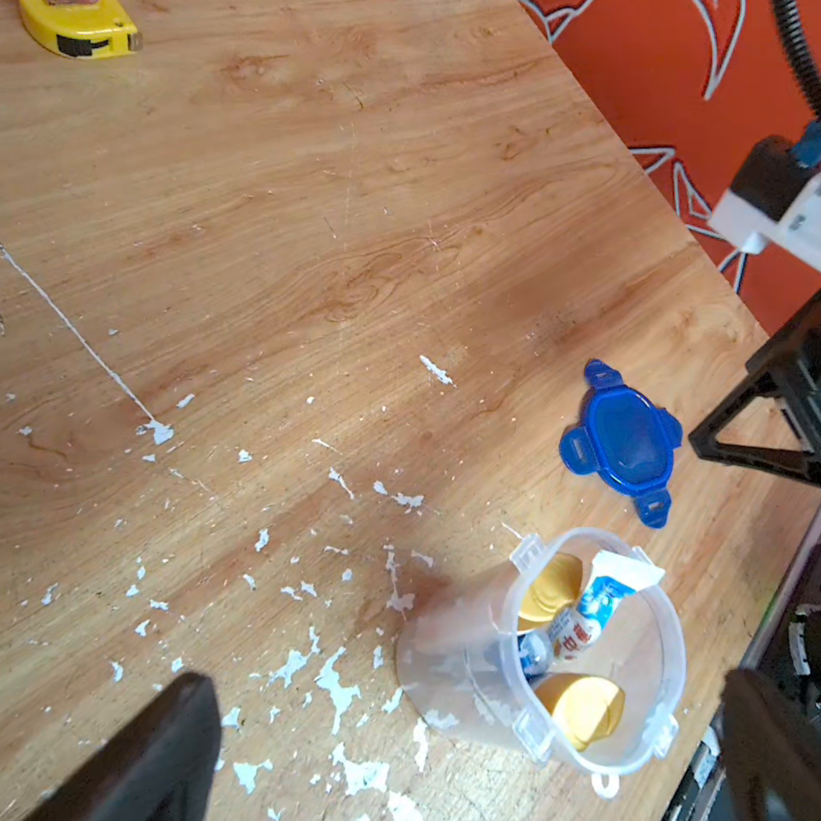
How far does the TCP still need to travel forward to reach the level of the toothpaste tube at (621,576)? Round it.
11cm
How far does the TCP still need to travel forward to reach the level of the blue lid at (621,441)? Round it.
32cm
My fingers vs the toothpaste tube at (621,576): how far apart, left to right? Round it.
6cm to the right
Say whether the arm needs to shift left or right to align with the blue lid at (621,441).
Right
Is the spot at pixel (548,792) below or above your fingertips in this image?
Below
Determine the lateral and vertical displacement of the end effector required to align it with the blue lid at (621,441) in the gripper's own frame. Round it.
12cm to the right; 16cm down
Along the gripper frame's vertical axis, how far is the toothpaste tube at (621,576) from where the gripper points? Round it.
8cm down
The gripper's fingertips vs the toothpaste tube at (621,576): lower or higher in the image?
Lower
